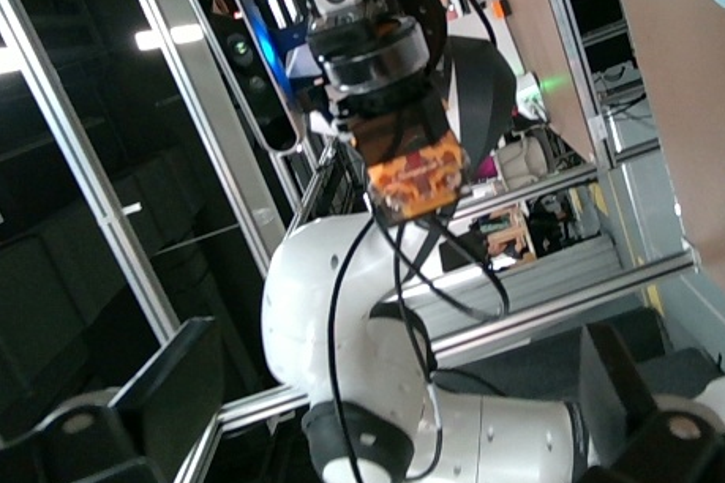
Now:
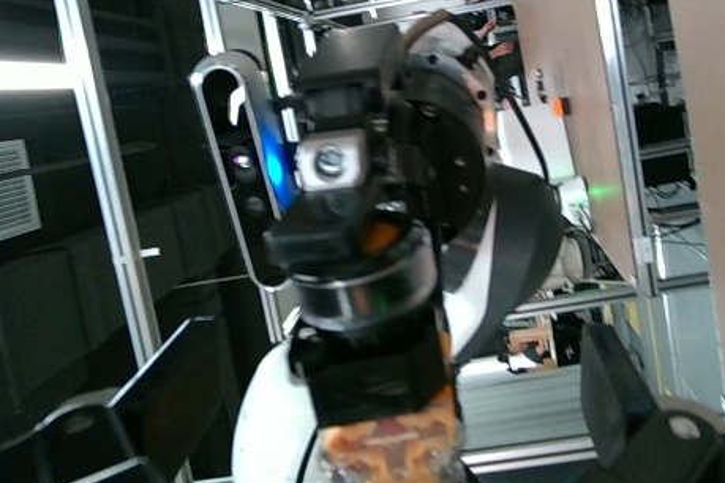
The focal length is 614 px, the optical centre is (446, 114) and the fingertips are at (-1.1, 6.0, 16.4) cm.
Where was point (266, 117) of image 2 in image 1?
[251, 8]
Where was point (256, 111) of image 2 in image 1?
[243, 1]
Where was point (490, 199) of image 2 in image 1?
[449, 61]
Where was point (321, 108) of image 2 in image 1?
out of view
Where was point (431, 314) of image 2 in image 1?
[430, 84]
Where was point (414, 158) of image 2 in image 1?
out of view
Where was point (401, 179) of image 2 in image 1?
[386, 8]
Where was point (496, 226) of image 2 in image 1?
[458, 84]
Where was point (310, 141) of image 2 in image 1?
out of view
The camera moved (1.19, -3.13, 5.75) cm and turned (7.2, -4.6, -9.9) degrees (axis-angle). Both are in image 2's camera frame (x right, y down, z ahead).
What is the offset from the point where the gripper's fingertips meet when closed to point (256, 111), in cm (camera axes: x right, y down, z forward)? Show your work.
Same point in image 1: (243, 1)
Lens distortion: small
Corrected for the turn = (243, 1) rotated by (-7.2, 4.6, 9.9) degrees = (314, 53)
Shift in x = 314 - 256 = 58 px
Pixels from centre = 314 - 446 = -132 px
Depth = (focal length * move right - pixels from centre * move ahead) / shift = (614 * 1.19 - (-132) * 5.75) / 58 = (730.66 - (-759)) / 58 = 1489.66 / 58 = 25.7 cm
Right of the camera = (x - centre x) * depth / focal length = (256 - 446) * 25.7 / 614 = -8.0 cm
Down from the camera = (y - centre y) * depth / focal length = (111 - 114) * 25.7 / 614 = -0.1 cm
From the fingertips = (right, down, depth) - fingertips = (-8.0, -0.1, 25.7) - (-1.1, 6.0, 16.4) = (-6.9, -6.1, 9.3) cm
Between the fingers? no
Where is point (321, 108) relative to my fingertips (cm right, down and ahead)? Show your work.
Same point in image 1: out of view, so can't triangulate
Estimated depth: about 16.7 cm
Right of the camera = (x - centre x) * depth / focal length = (321 - 446) * 16.7 / 614 = -3.4 cm
Down from the camera = (y - centre y) * depth / focal length = (108 - 114) * 16.7 / 614 = -0.2 cm
From the fingertips = (right, down, depth) - fingertips = (-3.4, -0.2, 16.7) - (-1.1, 6.0, 16.4) = (-2.3, -6.2, 0.3) cm
Between the fingers? no
